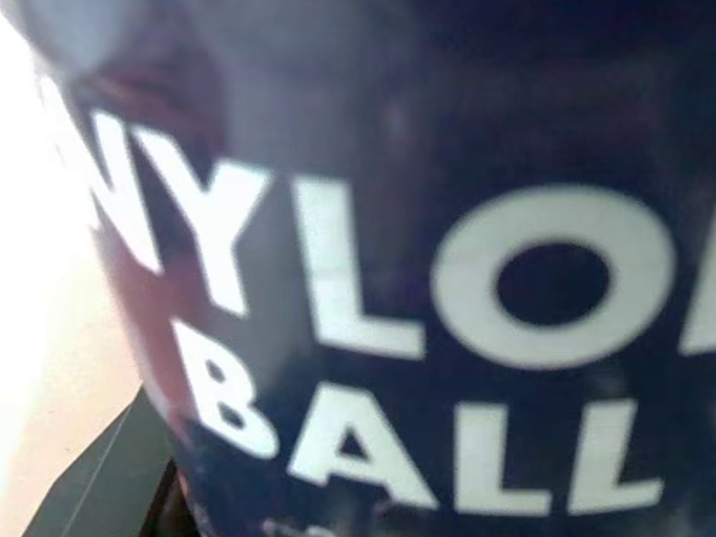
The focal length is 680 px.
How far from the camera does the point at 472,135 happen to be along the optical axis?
0.037 metres

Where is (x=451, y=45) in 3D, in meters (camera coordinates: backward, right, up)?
(-0.035, 0.005, 0.012)

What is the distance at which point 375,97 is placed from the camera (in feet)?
0.122

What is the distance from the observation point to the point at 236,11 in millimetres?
37

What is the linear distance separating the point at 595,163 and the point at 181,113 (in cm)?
2.4

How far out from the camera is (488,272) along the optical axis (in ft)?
0.135

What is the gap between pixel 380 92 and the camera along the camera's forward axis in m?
0.037

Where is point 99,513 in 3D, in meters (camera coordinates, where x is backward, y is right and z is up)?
(-0.063, -0.023, -0.022)

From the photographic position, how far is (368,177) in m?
0.039

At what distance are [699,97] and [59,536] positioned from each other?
0.200 ft

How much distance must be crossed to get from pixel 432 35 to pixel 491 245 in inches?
0.49

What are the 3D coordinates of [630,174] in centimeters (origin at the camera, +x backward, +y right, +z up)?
(-3.7, 1.5, 0.5)

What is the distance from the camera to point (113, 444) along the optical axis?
0.228ft

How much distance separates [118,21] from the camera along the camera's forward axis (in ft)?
0.132

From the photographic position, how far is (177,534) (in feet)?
0.210

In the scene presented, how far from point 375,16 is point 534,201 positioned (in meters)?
0.013

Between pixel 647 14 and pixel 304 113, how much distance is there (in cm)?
1.9
